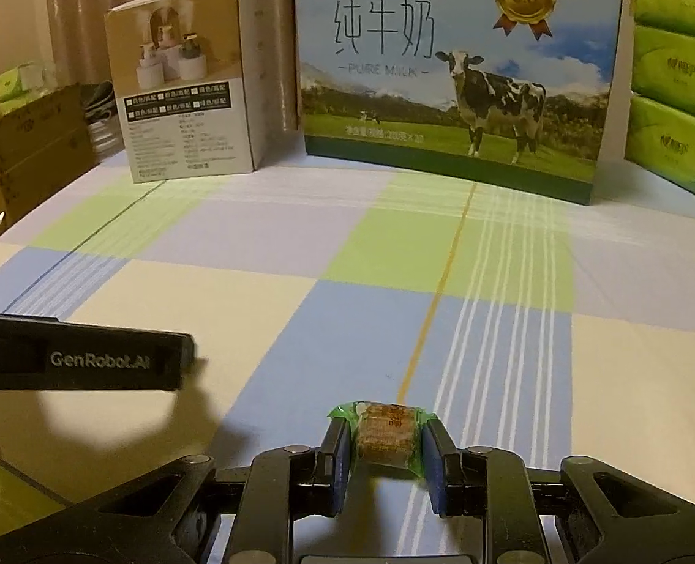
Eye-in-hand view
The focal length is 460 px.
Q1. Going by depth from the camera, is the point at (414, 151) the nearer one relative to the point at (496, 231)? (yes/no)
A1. No

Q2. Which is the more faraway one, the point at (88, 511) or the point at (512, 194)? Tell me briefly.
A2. The point at (512, 194) is further.

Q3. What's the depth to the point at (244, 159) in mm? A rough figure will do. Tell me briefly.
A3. 417 millimeters from the camera.

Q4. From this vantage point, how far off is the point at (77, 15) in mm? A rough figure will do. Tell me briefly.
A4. About 1318 millimeters from the camera.

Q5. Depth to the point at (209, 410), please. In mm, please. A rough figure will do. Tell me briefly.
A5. Roughly 196 millimeters.

